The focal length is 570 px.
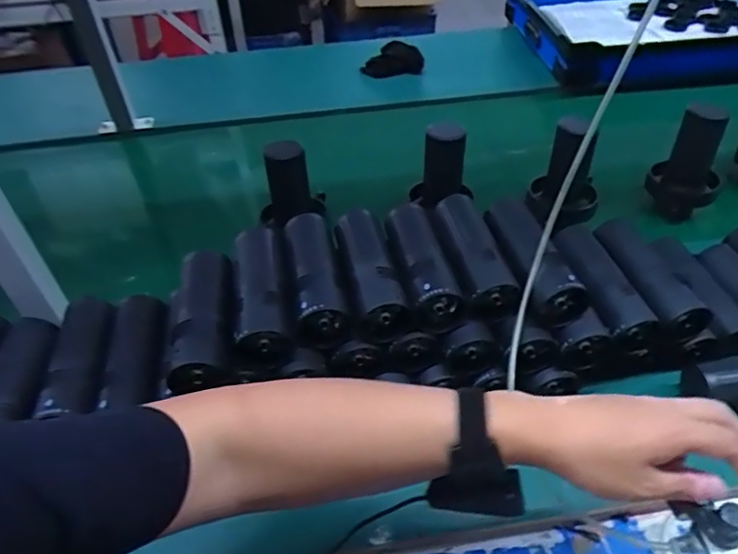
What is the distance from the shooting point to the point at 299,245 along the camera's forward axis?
0.623 m

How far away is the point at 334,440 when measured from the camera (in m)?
0.395

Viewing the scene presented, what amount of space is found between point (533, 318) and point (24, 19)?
2.010 metres

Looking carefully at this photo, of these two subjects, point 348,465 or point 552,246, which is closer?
point 348,465

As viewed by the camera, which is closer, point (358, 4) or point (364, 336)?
point (364, 336)

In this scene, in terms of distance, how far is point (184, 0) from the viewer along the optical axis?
1.758 meters

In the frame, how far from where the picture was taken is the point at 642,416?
1.277 ft

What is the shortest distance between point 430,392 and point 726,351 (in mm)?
433

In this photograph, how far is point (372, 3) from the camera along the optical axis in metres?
2.374

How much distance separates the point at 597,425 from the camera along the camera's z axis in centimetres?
38.7

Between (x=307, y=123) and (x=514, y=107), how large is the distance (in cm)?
45.1

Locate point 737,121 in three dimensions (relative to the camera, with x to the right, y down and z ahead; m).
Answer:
(0.702, -0.297, 1.082)

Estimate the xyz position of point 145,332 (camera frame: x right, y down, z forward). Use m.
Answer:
(-0.252, 0.062, 0.642)

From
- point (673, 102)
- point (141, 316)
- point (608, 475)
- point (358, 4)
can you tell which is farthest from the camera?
point (358, 4)

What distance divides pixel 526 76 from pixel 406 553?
1017 mm

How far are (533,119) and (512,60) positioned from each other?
0.168m

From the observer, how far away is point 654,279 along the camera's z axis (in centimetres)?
63.2

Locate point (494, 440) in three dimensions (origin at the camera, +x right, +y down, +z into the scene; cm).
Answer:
(8.7, 11.3, 39.3)

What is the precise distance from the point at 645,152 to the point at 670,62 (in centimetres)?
19.4

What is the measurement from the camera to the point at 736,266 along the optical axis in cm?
70.3

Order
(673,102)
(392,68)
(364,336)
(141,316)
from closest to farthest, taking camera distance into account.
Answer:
(364,336)
(141,316)
(673,102)
(392,68)

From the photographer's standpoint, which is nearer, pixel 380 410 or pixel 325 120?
pixel 380 410

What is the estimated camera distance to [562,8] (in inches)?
57.95
